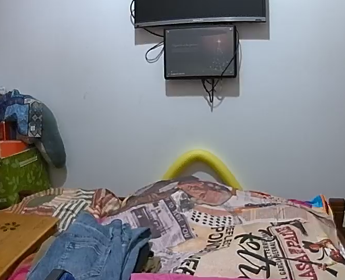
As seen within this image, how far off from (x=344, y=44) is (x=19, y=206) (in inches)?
74.06

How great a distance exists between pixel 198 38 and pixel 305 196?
1107 millimetres

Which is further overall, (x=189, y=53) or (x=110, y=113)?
(x=110, y=113)

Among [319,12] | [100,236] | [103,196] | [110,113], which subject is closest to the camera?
[100,236]

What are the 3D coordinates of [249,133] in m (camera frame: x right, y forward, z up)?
(0.436, 1.791, 0.043)

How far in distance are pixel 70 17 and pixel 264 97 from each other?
4.362 ft

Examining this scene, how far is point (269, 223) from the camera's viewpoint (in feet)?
2.702

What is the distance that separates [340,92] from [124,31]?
51.63 inches

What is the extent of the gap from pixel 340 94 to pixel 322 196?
772 mm

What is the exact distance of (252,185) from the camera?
6.022 ft

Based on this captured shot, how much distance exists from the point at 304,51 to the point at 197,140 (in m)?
0.807

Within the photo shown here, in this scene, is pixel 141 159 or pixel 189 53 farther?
pixel 141 159

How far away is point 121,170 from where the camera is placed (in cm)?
200.6

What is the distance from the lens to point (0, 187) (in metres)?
1.690

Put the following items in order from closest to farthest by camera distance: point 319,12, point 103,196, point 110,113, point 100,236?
1. point 100,236
2. point 103,196
3. point 319,12
4. point 110,113

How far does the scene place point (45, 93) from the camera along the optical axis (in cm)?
204.7

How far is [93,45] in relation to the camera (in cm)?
192.2

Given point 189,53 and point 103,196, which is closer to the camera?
point 103,196

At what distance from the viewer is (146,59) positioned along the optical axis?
6.109 ft

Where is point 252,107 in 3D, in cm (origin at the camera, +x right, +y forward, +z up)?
(44.6, 176.4, 19.0)

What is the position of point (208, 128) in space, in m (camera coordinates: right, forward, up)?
(0.206, 1.842, 0.067)

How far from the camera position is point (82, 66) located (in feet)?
6.434

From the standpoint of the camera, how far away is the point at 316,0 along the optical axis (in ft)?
5.175
